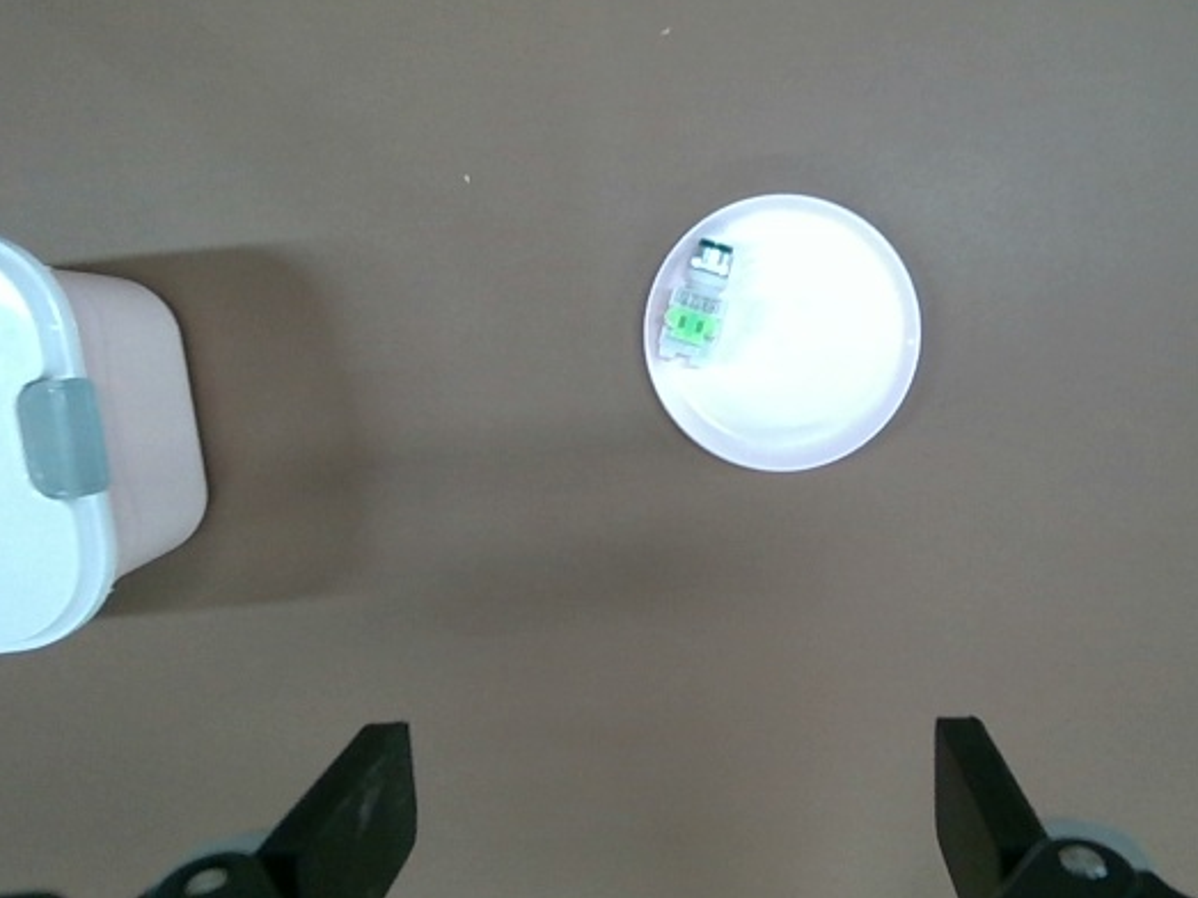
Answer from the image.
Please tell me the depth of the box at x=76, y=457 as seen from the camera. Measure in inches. about 19.0 inches
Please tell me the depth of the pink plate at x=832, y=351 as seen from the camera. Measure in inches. about 24.0 inches
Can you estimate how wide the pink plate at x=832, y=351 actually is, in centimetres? about 18.7 centimetres
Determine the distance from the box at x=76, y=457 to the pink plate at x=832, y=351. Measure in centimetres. about 45.2 centimetres
